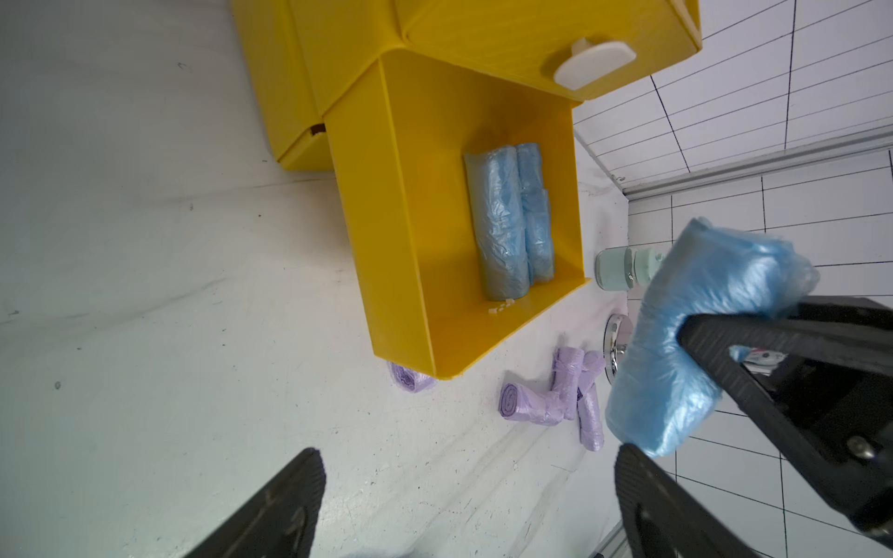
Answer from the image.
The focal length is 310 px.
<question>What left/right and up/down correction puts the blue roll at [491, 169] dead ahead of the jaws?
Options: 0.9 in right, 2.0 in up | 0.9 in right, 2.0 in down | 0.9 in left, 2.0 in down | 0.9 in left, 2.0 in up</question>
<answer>0.9 in right, 2.0 in up</answer>
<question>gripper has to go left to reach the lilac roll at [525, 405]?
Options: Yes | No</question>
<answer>No</answer>
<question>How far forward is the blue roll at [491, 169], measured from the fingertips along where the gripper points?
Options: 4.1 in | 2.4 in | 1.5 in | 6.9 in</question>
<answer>6.9 in</answer>
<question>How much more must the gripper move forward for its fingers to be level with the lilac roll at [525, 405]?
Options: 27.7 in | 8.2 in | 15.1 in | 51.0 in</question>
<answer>8.2 in</answer>
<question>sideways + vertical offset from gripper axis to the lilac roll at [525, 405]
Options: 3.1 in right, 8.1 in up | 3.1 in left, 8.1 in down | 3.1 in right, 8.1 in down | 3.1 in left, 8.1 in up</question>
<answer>3.1 in right, 8.1 in down</answer>
